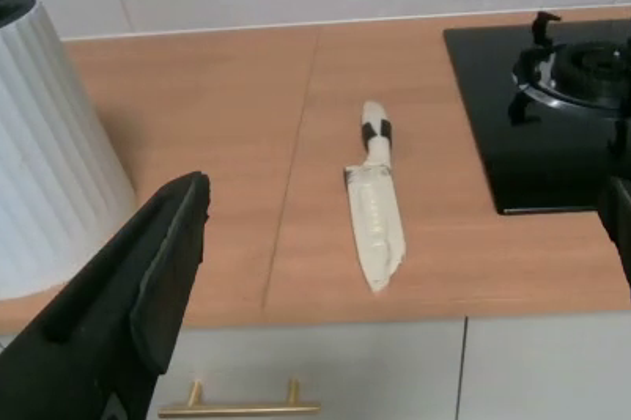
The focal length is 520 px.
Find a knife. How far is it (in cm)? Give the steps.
Position in the image: (380, 241)
Opposite edges: (350, 198), (394, 193)
Size in pixels = √((394 − 350)² + (198 − 193)²) = 44 px
Physical size ≈ 4.0 cm
Depth = focal length × physical size ÷ size in pixels = 520 × 4.0 ÷ 44 = 47.3 cm
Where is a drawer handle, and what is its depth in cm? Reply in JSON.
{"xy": [194, 408], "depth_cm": 51.0}
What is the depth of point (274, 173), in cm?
52.6
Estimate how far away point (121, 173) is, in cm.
46.3
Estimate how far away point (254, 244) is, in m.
0.448
